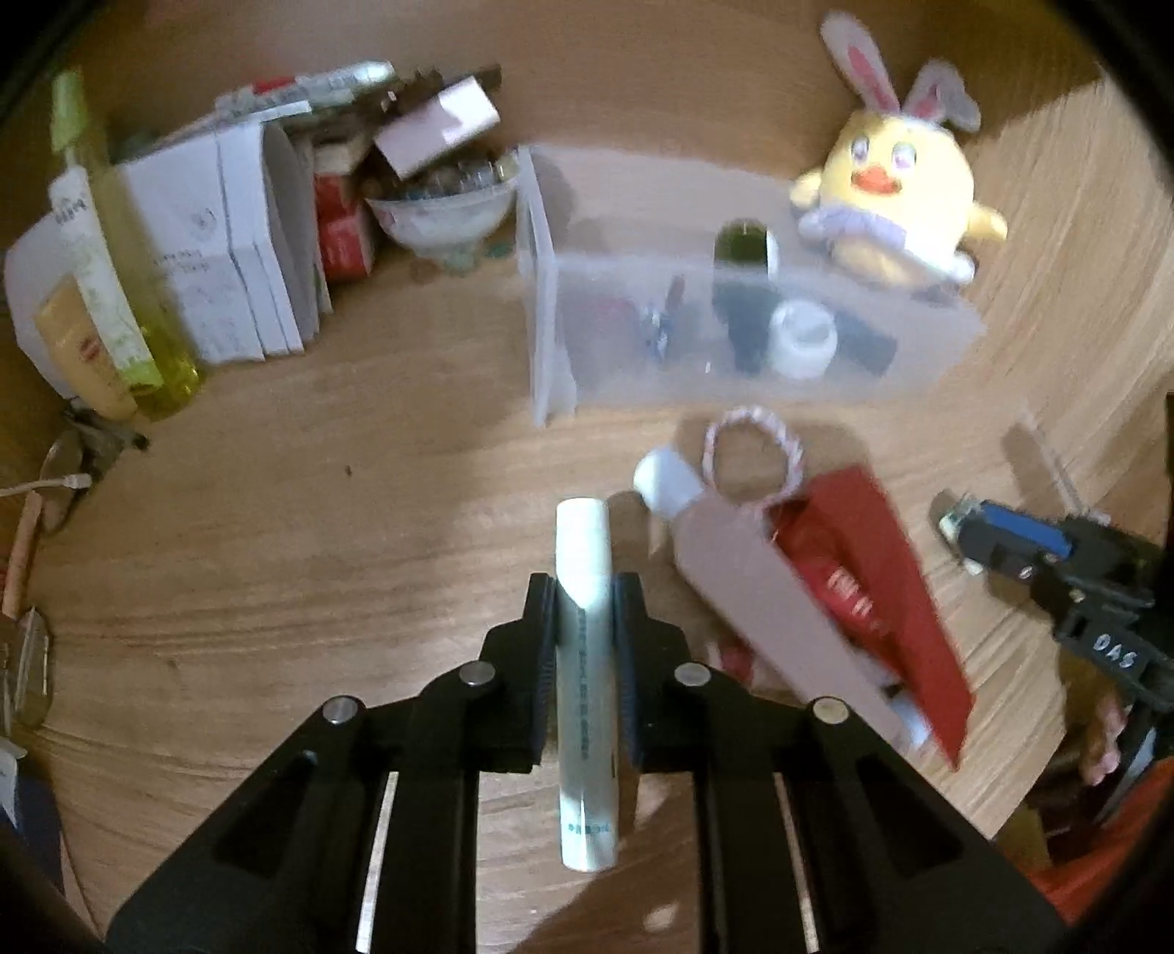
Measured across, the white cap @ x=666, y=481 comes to 0.021 meters.
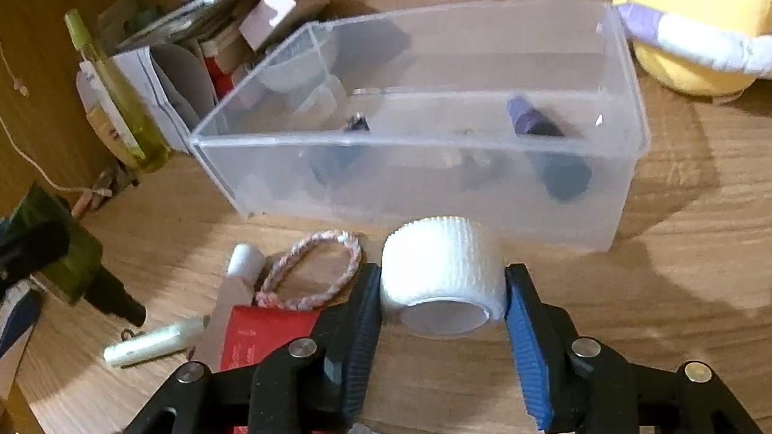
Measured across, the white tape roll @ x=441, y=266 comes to 0.035 meters.
